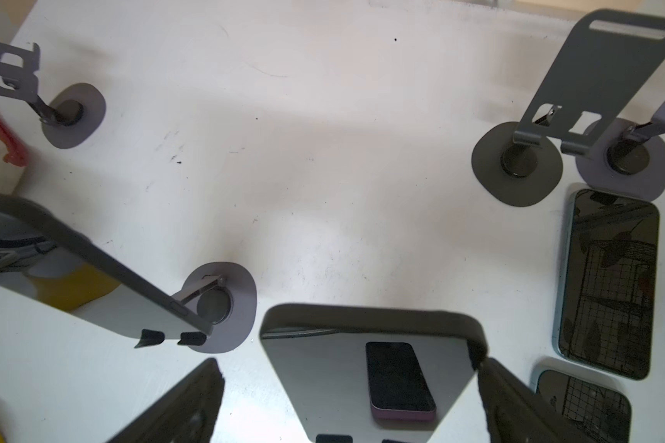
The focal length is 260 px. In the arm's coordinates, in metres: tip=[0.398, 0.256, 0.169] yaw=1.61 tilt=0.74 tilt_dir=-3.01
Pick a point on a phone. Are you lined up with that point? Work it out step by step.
Phone: pixel (401, 399)
Spot straight below the gripper: (346, 373)
Gap right in the picture ~ 0.022 m
Gap up in the picture ~ -0.013 m
Picture right, in the arm's axes = (cos(yaw), sin(yaw)) = (cos(1.61), sin(1.61)) = (-0.039, 0.999)
Picture up, in the arm's axes = (-sin(yaw), cos(yaw)) = (-0.999, -0.039)
Move = gap right * picture right + gap up * picture up = 0.022 * (-0.039, 0.999) + (-0.013) * (-0.999, -0.039) = (0.012, 0.022) m
New position = tip + move = (0.398, 0.256) + (0.012, 0.022) = (0.410, 0.278) m
Length of the move = sqrt(0.012**2 + 0.022**2) = 0.025 m
Lined up (within 0.02 m)? 0.025 >= 0.02, so no
